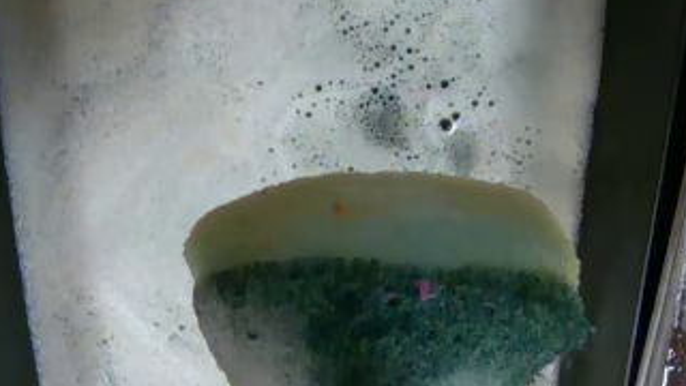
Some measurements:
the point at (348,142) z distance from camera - 0.210 meters
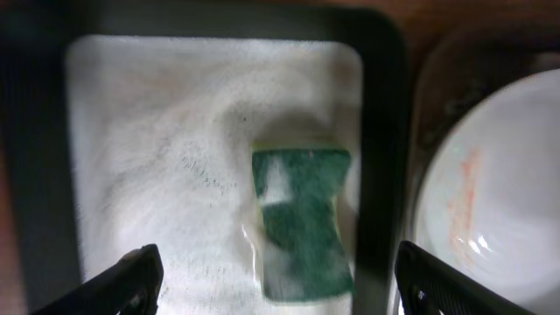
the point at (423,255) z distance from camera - 0.081 meters
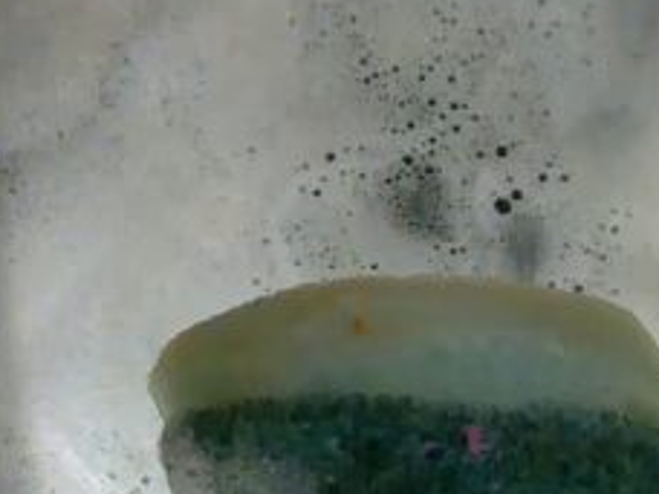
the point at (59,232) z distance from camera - 0.215 meters
